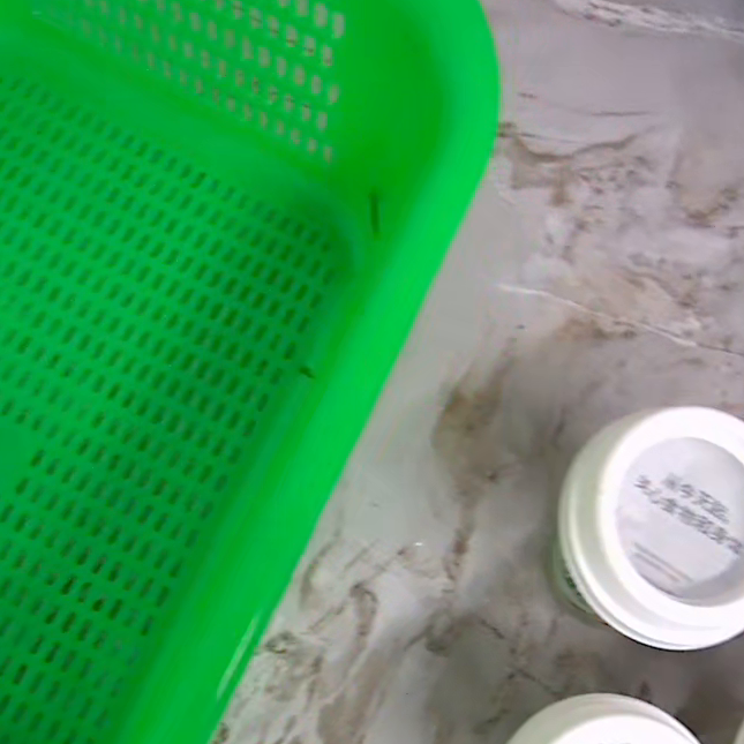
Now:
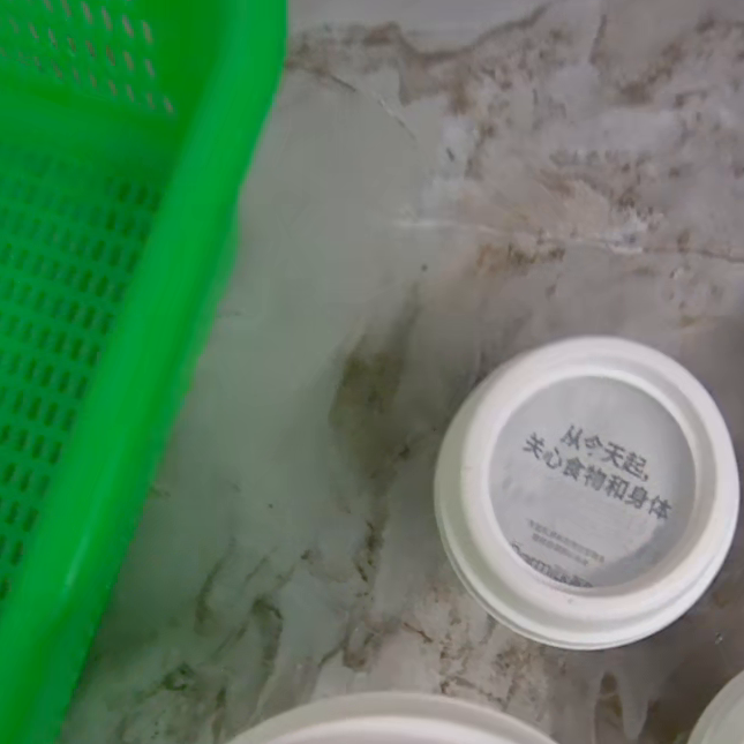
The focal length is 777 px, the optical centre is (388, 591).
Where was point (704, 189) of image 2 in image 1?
out of view
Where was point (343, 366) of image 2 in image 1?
[446, 396]
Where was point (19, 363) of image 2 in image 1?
[161, 347]
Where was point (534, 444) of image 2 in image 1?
[643, 483]
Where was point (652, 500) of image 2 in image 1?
[730, 539]
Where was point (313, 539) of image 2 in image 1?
[409, 538]
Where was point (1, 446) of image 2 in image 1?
[138, 417]
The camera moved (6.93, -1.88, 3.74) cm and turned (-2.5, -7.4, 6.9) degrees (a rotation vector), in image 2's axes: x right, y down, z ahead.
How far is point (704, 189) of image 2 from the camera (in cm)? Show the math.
Same point in image 1: out of view, so can't triangulate
Estimated depth: about 26.5 cm
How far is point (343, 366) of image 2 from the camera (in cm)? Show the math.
Same point in image 1: (446, 396)
Lens distortion: small, but non-square pixels can throw off triangulation
Estimated depth: about 26.8 cm
